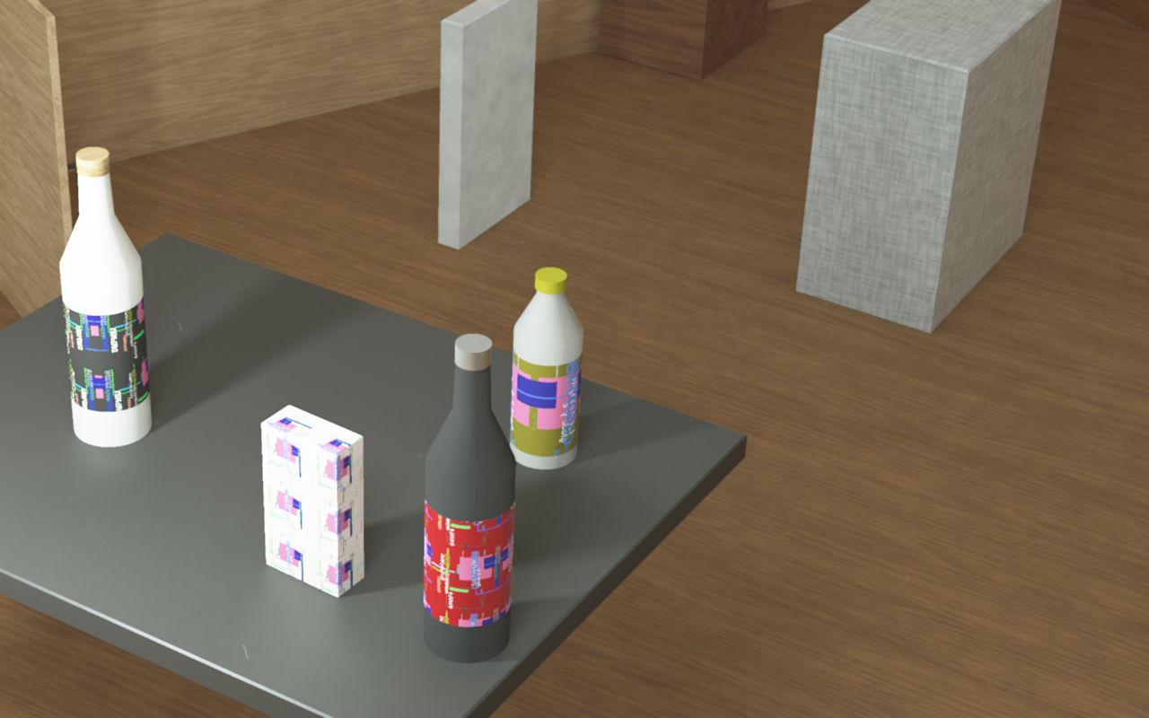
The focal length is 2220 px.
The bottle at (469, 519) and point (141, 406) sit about 0.49 metres from each other.
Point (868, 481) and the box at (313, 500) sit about 1.75 metres from each other.
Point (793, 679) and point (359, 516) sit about 1.28 metres from each other.
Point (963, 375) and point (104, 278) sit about 2.09 metres from each other.
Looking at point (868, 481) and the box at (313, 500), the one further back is point (868, 481).
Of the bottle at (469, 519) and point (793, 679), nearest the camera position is the bottle at (469, 519).
